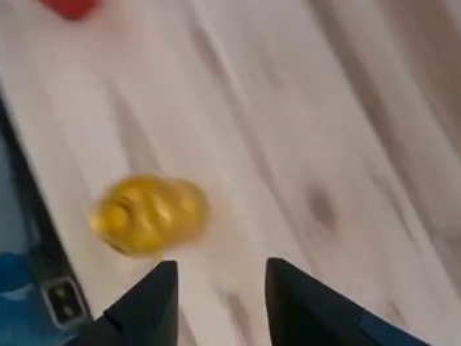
### Side offset from my fingertips to the yellow vase?
Options: right by 0.03 m | left by 0.03 m
left by 0.03 m

### Teleop check — nudging the hand 0.1 m forward, would it still be short of the yellow vase?
Options: Yes | No
Yes

